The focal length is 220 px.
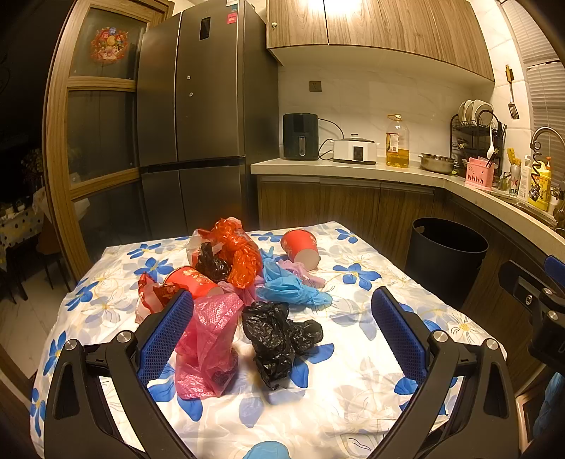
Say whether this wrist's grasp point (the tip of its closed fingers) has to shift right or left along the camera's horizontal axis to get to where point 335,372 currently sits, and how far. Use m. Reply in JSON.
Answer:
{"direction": "right", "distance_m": 0.069}

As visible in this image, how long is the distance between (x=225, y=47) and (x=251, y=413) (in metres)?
1.21

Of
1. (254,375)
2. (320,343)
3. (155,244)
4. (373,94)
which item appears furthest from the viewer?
(373,94)

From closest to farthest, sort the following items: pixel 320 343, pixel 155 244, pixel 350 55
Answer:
pixel 320 343, pixel 155 244, pixel 350 55

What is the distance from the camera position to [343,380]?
0.21m

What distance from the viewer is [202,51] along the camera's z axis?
0.74 metres

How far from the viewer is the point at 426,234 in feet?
1.78

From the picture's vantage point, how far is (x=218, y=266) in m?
0.35

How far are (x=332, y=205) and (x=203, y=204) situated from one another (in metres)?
0.64

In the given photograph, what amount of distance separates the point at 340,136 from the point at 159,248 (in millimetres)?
1325

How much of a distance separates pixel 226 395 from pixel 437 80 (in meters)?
1.95

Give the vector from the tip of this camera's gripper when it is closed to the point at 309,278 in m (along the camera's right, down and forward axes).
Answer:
(0.049, 0.046, 0.238)

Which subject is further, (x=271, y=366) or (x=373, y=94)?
(x=373, y=94)

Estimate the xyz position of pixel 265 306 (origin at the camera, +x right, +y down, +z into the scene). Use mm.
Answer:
(-18, 88, 246)

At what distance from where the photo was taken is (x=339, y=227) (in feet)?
2.27

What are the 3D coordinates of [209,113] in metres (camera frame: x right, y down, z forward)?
(-0.330, -0.546, 0.871)

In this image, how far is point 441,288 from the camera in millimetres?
384

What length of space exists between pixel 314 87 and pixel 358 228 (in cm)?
104.6

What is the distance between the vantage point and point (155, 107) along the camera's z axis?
919 mm

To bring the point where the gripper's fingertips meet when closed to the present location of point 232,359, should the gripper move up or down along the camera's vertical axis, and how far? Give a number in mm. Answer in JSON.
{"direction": "down", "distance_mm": 93}

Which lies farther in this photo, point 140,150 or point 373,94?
point 373,94

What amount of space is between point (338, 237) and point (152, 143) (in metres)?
1.10

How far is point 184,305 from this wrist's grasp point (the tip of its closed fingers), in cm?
5.8

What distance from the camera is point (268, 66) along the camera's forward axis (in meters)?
1.09

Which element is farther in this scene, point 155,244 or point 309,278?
point 155,244

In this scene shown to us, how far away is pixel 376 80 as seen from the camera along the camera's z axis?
116.1cm

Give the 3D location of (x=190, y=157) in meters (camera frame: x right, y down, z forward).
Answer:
(-0.452, -0.369, 0.979)
